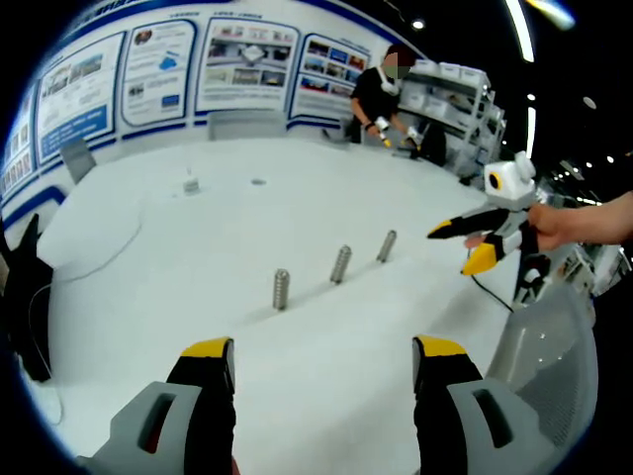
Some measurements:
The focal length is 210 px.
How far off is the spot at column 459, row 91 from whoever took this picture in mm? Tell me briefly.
1664 mm, roughly.
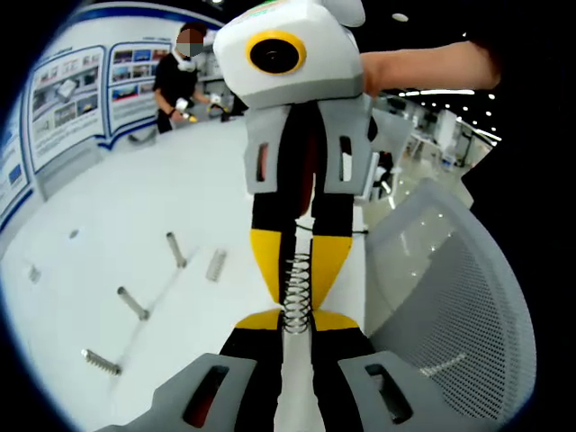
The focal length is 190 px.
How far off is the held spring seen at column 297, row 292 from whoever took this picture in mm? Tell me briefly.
108 mm, roughly.
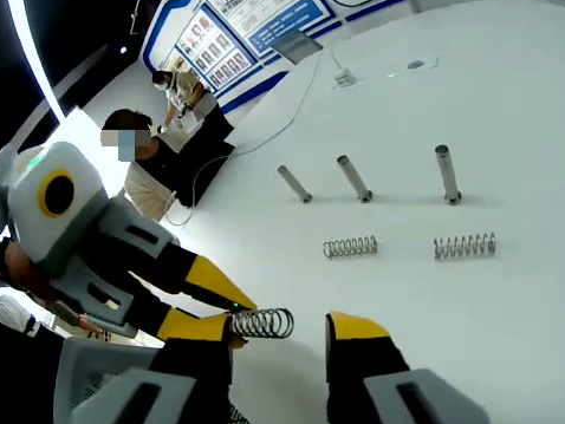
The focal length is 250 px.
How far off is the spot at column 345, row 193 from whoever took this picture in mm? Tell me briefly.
285 mm, roughly.
